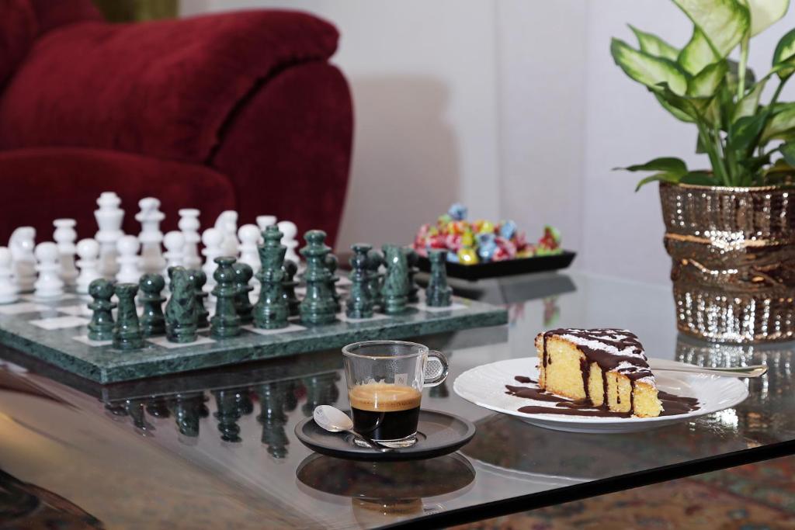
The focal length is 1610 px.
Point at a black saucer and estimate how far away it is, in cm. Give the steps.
Position in the image: (426, 445)
Opposite edges: (303, 443), (473, 434)
Size in pixels = sqrt((473 - 303)^2 + (443 - 434)^2) = 170 px
Actual size ≈ 11.8 cm
Depth = focal length * actual size / size in pixels = 1610 * 11.8 / 170 = 111.8 cm
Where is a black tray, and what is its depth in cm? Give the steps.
Position in the image: (503, 266)
Opposite edges: (421, 269), (573, 260)
Size in pixels = sqrt((573 - 421)^2 + (269 - 260)^2) = 152 px
Actual size ≈ 18.4 cm
Depth = focal length * actual size / size in pixels = 1610 * 18.4 / 152 = 194.9 cm
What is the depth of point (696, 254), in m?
1.489
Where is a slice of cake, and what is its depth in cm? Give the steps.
Position in the image: (598, 369)
Opposite edges: (536, 344), (661, 404)
Size in pixels = sqrt((661 - 536)^2 + (404 - 344)^2) = 139 px
Actual size ≈ 10.5 cm
Depth = focal length * actual size / size in pixels = 1610 * 10.5 / 139 = 121.6 cm
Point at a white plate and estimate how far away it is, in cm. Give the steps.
Position in the image: (672, 383)
Opposite edges: (456, 393), (741, 400)
Size in pixels = sqrt((741 - 456)^2 + (400 - 393)^2) = 285 px
Actual size ≈ 21.9 cm
Depth = focal length * actual size / size in pixels = 1610 * 21.9 / 285 = 123.7 cm
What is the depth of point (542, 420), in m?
1.158
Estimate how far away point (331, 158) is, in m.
2.605
